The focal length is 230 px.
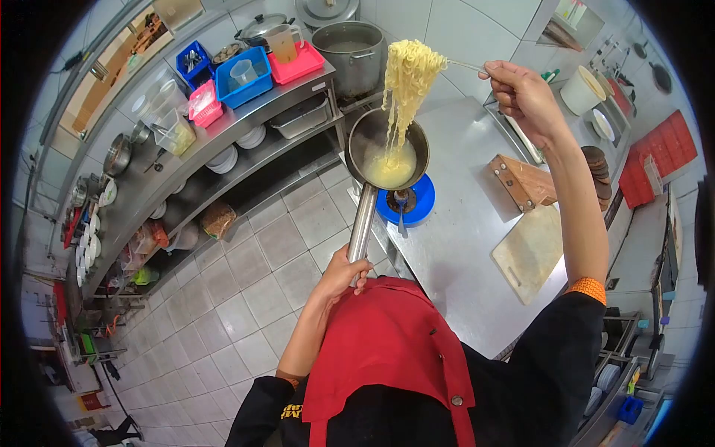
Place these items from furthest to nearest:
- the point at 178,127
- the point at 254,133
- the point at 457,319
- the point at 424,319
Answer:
the point at 254,133 > the point at 178,127 > the point at 457,319 > the point at 424,319

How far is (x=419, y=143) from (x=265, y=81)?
2.124 ft

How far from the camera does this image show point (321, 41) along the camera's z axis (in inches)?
34.94

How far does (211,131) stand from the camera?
0.74m

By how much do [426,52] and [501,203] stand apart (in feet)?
1.92

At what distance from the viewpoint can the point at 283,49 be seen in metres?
0.68

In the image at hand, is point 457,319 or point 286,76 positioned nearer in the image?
point 457,319

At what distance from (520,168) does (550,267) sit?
0.36 m

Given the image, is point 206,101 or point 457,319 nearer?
point 457,319

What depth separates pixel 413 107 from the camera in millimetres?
319

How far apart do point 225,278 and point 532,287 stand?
181.6 centimetres

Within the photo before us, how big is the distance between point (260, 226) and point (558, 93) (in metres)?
2.21

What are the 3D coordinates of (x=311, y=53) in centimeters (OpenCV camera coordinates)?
(-22.5, -78.6, 76.1)

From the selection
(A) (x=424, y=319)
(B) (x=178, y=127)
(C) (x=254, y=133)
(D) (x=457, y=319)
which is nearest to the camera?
(A) (x=424, y=319)

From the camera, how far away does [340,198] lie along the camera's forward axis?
60.83 inches

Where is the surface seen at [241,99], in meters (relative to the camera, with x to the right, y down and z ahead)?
(-0.483, -0.526, 0.705)

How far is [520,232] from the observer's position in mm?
614

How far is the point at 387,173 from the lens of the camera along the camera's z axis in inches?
20.67

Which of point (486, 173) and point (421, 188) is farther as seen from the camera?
point (486, 173)

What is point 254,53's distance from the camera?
0.68 metres

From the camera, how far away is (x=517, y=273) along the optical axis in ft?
1.95

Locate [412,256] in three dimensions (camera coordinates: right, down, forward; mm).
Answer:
(136, 67, 613)

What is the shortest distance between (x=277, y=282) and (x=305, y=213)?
1.676 feet
